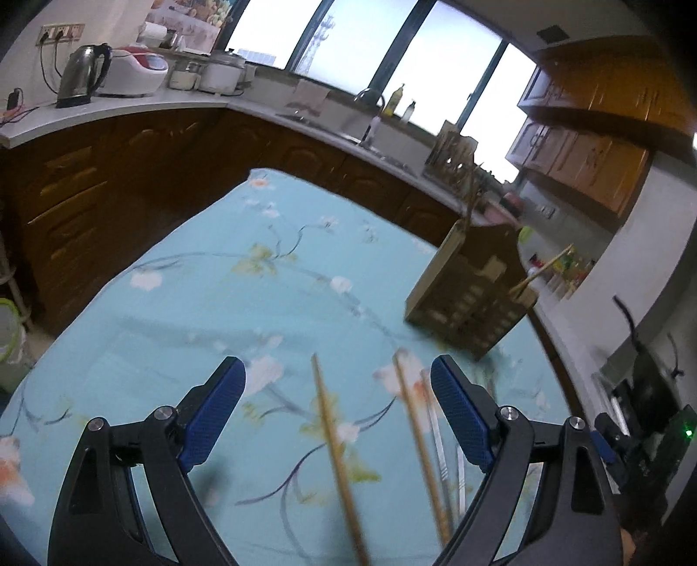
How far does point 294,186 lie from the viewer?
0.554 m

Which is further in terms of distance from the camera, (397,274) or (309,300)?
(397,274)

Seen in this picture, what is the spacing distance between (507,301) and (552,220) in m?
1.544

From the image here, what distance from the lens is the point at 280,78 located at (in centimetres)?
142.3

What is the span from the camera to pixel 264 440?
166mm

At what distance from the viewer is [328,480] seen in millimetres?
160

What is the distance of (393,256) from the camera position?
49.8 centimetres

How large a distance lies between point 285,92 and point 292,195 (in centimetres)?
151.8

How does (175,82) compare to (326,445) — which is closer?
(326,445)

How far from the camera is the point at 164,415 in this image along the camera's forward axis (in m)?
0.063

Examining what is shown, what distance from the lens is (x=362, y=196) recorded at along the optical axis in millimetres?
1290

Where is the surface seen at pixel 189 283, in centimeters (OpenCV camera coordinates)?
(-14.6, -0.3, 24.1)

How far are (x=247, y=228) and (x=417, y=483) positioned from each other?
365mm

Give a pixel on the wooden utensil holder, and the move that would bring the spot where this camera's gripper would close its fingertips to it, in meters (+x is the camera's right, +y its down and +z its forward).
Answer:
(468, 289), offset (0.167, -0.031, 0.180)

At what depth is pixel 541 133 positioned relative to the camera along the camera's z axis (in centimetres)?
112.9

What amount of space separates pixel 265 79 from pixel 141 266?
1.887 m

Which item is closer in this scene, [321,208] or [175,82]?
[321,208]

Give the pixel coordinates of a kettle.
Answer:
[81,76]

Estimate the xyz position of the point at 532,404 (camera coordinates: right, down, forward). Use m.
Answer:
(0.331, 0.199, 0.331)
